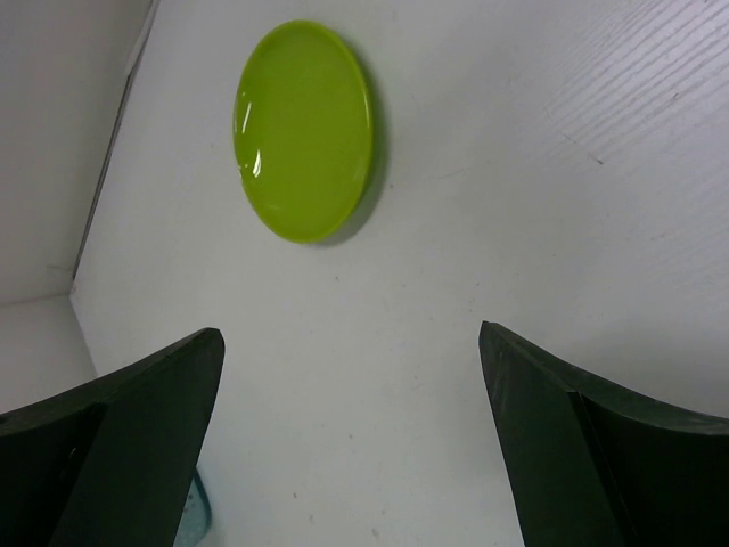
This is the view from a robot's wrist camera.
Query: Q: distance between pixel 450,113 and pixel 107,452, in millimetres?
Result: about 226 mm
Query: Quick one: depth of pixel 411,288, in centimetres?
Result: about 28.9 cm
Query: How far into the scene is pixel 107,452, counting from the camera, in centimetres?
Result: about 8.3 cm
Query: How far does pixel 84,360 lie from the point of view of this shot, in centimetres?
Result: about 89.9 cm
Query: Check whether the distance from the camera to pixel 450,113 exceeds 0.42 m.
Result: no
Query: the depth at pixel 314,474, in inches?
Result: about 15.9 in
